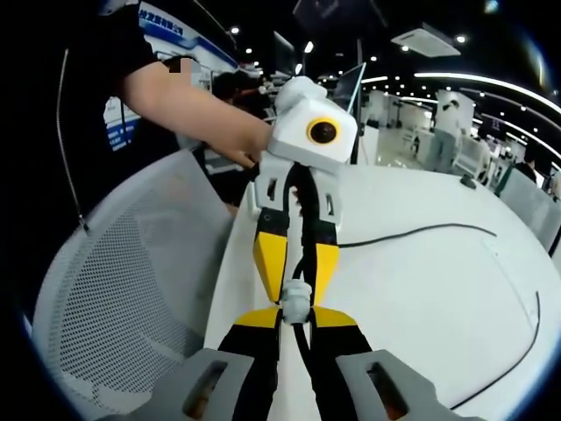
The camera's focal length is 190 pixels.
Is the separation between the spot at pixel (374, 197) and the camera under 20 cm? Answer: No.
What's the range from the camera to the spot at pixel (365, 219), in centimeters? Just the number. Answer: 35.5
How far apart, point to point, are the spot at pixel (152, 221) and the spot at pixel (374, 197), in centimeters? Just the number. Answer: 47.0
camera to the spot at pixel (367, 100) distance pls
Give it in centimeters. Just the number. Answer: 405.2
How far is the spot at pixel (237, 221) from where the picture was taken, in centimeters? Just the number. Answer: 36.5
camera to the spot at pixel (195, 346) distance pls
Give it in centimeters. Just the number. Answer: 17.3
